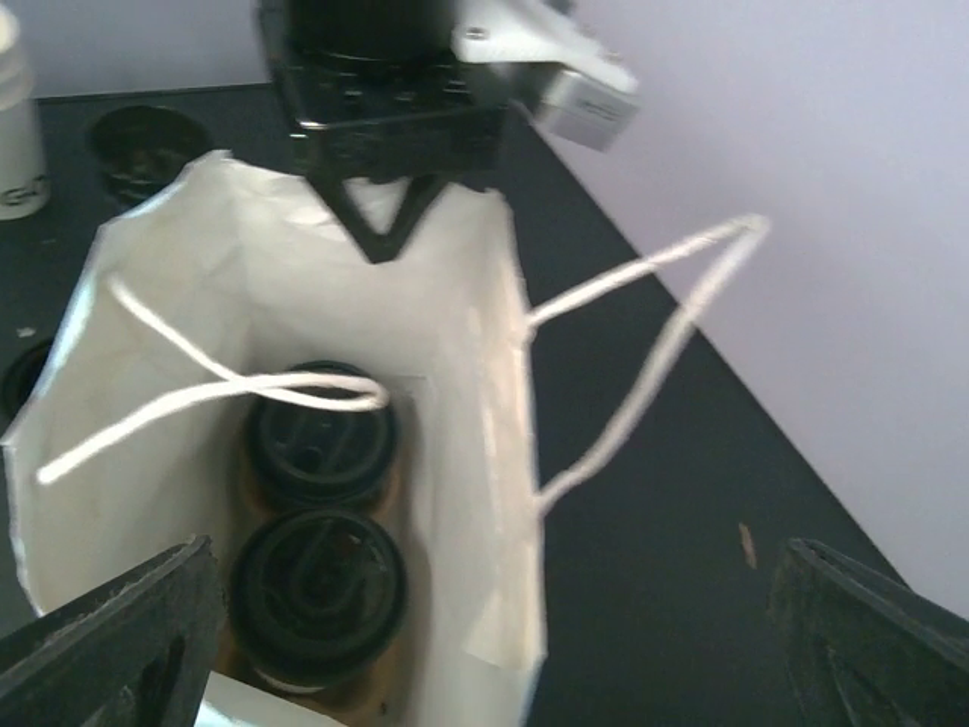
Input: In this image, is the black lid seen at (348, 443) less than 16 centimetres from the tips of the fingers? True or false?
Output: False
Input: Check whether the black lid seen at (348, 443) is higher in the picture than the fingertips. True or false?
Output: True
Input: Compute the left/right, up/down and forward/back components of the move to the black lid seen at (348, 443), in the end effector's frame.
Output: Left: 8.5 centimetres, down: 12.7 centimetres and forward: 22.8 centimetres
